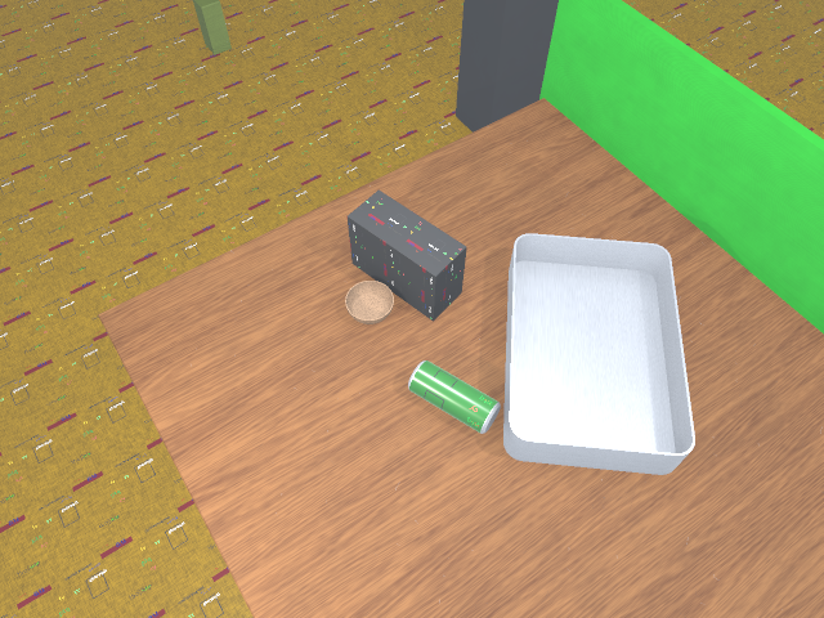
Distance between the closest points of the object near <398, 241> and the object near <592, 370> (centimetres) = 8
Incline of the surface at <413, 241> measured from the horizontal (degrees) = 0
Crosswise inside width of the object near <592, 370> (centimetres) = 25
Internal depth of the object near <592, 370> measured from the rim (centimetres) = 7
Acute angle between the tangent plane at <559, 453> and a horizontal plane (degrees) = 90
